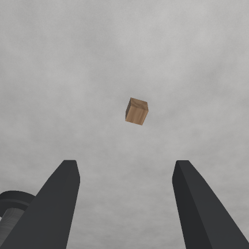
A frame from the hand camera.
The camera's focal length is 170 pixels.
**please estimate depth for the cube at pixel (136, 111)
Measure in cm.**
19.3 cm

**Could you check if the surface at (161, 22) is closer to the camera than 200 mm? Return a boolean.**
true

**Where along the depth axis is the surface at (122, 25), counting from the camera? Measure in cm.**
16.3 cm

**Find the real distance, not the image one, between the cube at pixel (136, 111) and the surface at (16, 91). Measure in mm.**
146 mm

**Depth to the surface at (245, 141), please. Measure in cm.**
24.1 cm

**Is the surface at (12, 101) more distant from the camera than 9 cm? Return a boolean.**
true

